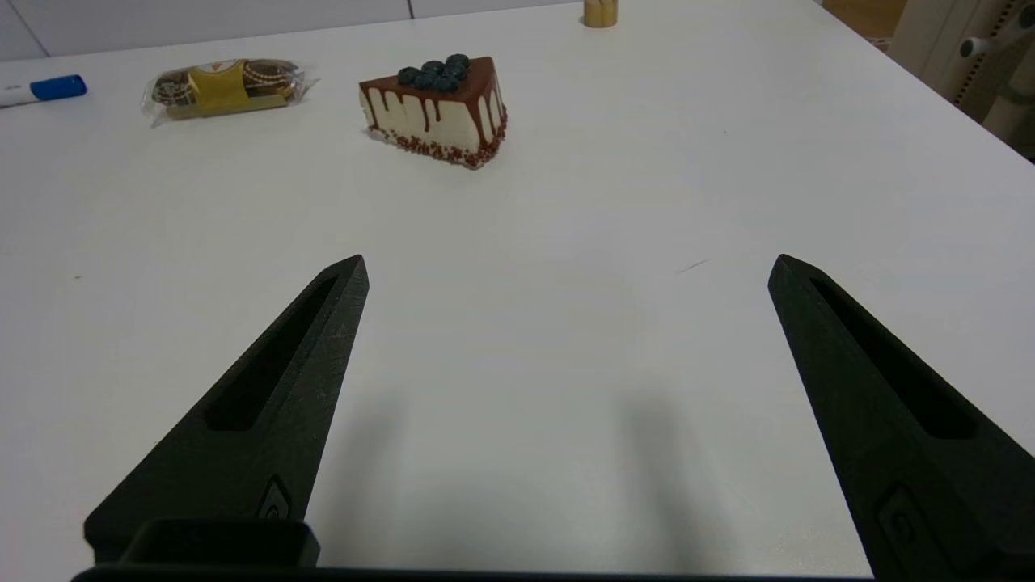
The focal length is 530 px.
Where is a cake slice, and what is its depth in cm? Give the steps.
Location: (433, 107)
Endpoints: (423, 67), (448, 161)
Apparent size = sqrt((448 - 423)^2 + (161 - 67)^2) = 97 px
Real size ≈ 5.9 cm
Distance = focal length * real size / apparent size = 530 * 5.9 / 97 = 32.2 cm
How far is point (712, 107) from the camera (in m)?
0.368
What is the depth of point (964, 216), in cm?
26.7
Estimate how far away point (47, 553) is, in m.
0.182
